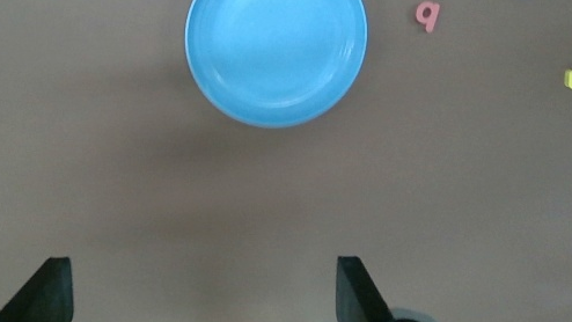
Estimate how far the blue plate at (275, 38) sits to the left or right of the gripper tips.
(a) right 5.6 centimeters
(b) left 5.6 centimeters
a
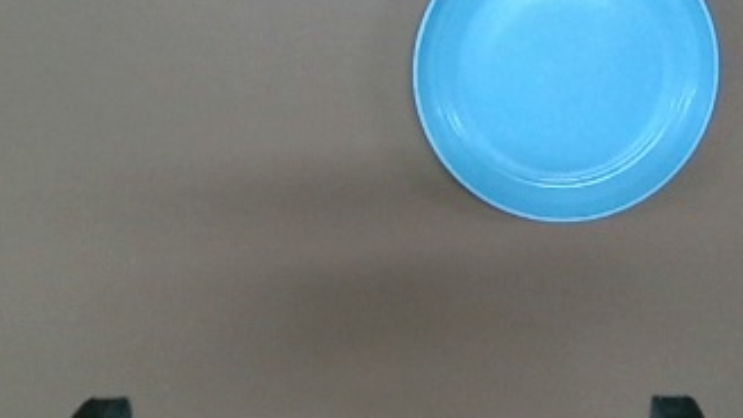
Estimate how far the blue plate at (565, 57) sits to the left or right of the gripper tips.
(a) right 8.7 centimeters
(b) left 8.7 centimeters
a
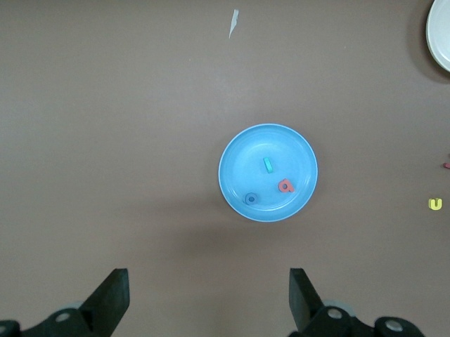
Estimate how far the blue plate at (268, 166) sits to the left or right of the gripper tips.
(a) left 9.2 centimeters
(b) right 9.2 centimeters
b
